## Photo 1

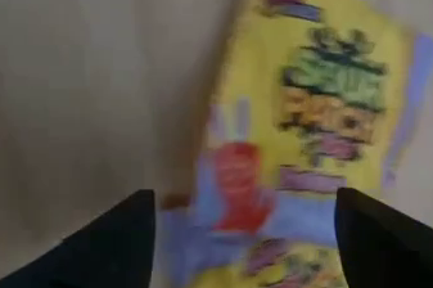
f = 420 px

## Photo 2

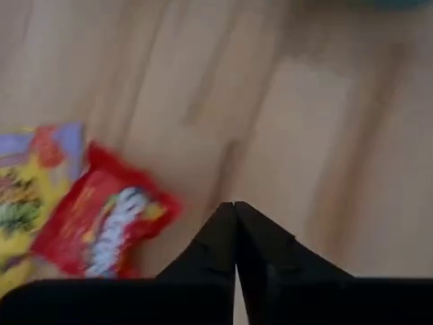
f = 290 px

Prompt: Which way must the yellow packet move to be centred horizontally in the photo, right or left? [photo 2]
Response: right

